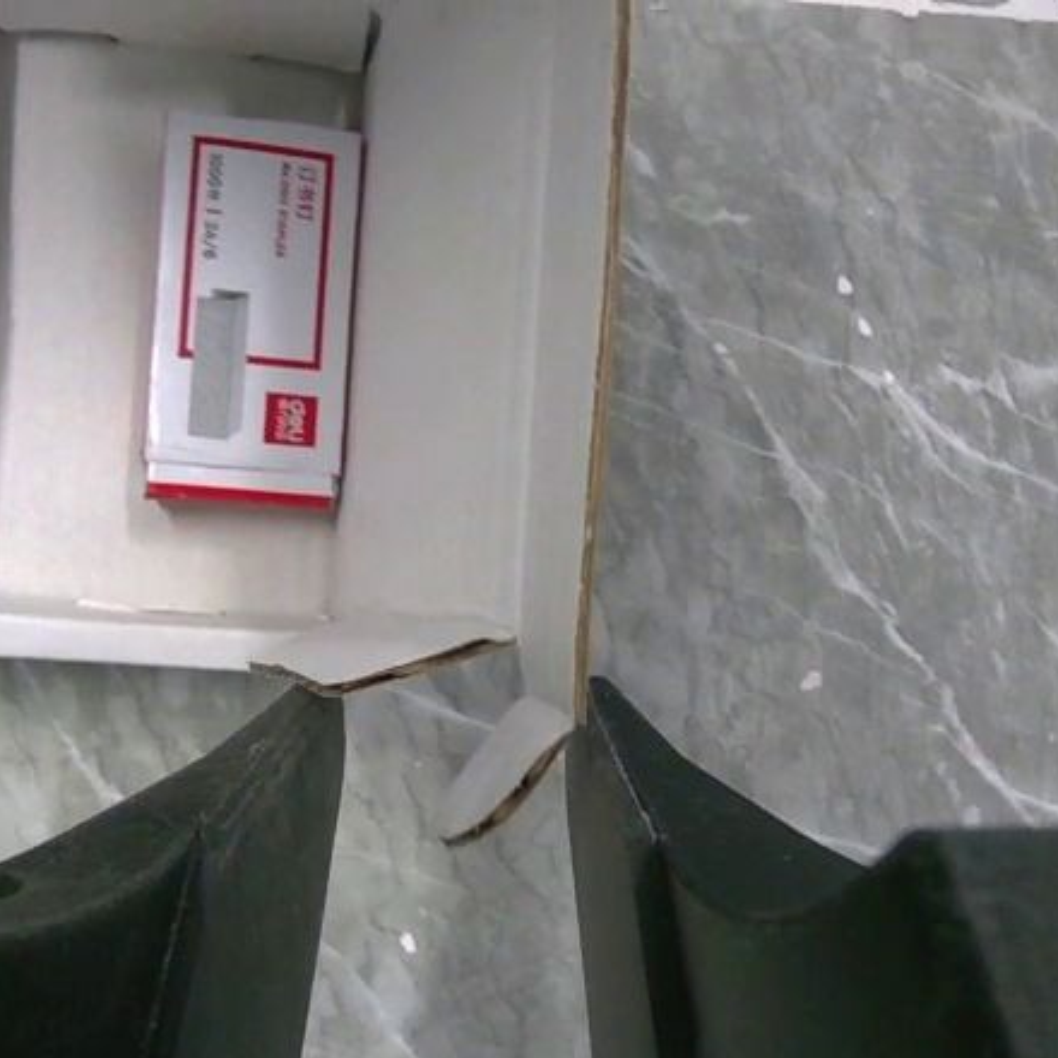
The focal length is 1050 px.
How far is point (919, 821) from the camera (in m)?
0.246
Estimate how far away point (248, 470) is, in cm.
20.3
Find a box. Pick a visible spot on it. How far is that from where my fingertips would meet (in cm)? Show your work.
Where the fingertips would meet: pixel (454, 703), depth ~ 14.9 cm
Box: pixel (260, 174), depth ~ 20.5 cm
Ahead = object depth - fingertip depth = 20.5 - 14.9 = 5.6 cm
Right of the fingertips ~ -4.0 cm
Down from the fingertips ~ -9.7 cm
Straight-line distance = sqrt(ahead**2 + right**2 + down**2) = sqrt(5.6**2 + (-4.0)**2 + (-9.7)**2) = 11.9 cm
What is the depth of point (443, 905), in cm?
22.3
